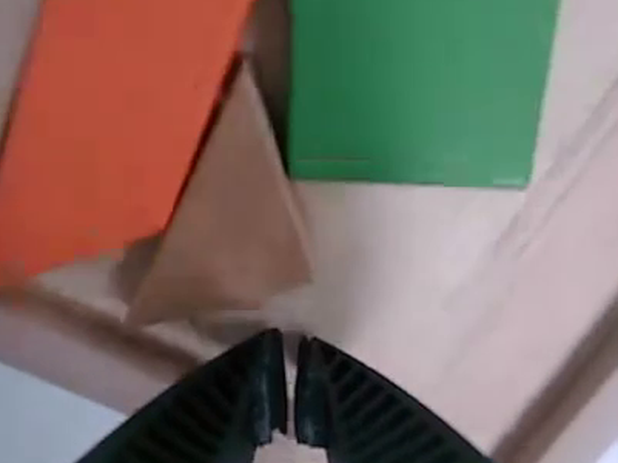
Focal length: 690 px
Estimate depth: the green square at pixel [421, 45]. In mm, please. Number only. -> 99
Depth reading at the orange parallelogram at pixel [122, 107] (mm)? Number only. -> 103
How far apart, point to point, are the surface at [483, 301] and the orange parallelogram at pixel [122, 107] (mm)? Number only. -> 67
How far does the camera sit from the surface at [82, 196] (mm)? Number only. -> 109
